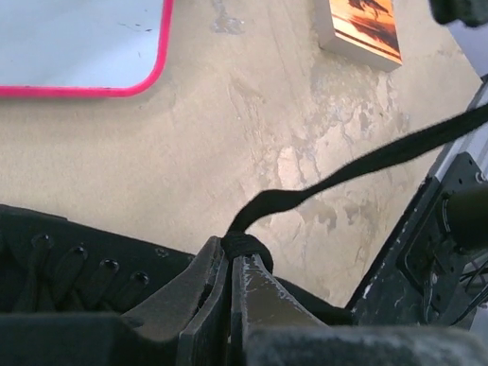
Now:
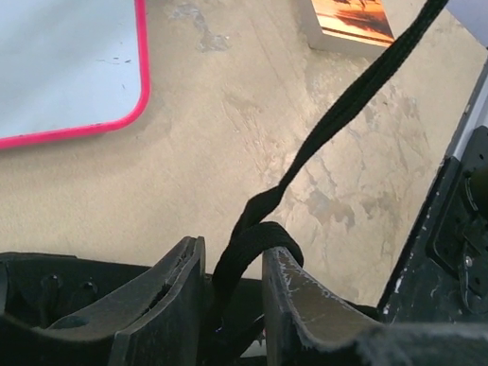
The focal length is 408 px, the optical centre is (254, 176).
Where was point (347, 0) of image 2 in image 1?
[362, 7]
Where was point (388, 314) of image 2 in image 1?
[353, 317]
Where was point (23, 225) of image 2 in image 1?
[13, 178]
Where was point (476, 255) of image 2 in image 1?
[441, 274]
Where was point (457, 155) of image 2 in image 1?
[438, 176]
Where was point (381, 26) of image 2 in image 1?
[390, 39]
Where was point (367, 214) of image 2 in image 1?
[348, 219]
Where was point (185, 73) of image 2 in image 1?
[196, 50]
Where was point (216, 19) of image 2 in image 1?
[233, 1]
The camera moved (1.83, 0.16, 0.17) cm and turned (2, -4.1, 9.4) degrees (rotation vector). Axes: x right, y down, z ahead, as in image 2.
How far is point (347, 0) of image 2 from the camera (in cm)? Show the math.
Match in image 1: (362, 7)
Lens distortion: small
With the camera's turn undone = (362, 7) rotated by (-2, 4.1, -9.4) degrees = (364, 3)
Shift in x = 364 − 347 = 17 px
Pixels from centre = 364 − 254 = 110 px
Depth = (focal length × move right − pixels from centre × move ahead) ÷ shift = (408 × 1.83 − 110 × 0.17) ÷ 17 = (746.64 − 18.7) ÷ 17 = 727.94 ÷ 17 = 42.8 cm
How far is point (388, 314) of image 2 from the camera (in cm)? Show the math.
Match in image 1: (353, 317)
Lens distortion: small
With the camera's turn undone = (353, 317) rotated by (-2, 4.1, -9.4) degrees = (410, 315)
Shift in x = 410 − 388 = 22 px
Pixels from centre = 410 − 254 = 156 px
Depth = (focal length × move right − pixels from centre × move ahead) ÷ shift = (408 × 1.83 − 156 × 0.17) ÷ 22 = (746.64 − 26.52) ÷ 22 = 720.12 ÷ 22 = 32.7 cm
